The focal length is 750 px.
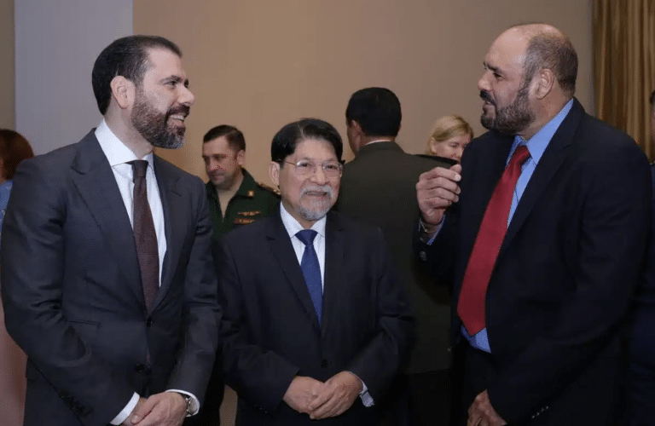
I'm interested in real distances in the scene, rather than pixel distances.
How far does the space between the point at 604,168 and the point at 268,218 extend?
3.63ft

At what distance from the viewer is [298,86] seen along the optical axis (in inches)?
205

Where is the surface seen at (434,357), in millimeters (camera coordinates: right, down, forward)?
(457, 617, 3211)

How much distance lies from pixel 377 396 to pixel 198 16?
10.9 ft

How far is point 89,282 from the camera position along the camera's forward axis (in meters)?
1.99

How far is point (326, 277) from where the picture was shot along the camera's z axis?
242 centimetres

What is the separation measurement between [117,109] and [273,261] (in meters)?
0.68

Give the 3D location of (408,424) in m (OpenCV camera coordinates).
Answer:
(0.31, 0.82, 2.89)

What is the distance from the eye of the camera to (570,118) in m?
2.08

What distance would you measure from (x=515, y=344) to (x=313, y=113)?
3.43m

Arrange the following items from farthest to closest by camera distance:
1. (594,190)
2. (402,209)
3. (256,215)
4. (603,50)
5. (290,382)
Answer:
1. (603,50)
2. (256,215)
3. (402,209)
4. (290,382)
5. (594,190)

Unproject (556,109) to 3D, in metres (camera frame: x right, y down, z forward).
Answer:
(0.64, -0.29, 2.10)

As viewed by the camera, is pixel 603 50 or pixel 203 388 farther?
pixel 603 50

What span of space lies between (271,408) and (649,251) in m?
1.28

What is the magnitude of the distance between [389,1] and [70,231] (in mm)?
3924

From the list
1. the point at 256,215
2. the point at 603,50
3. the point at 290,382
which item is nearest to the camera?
the point at 290,382

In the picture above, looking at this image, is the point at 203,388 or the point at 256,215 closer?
the point at 203,388

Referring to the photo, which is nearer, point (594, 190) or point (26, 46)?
point (594, 190)

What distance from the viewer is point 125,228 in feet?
6.62

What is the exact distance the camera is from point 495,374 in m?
2.10

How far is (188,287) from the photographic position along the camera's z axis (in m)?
2.22

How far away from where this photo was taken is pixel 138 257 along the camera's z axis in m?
2.05

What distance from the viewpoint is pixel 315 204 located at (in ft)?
8.13
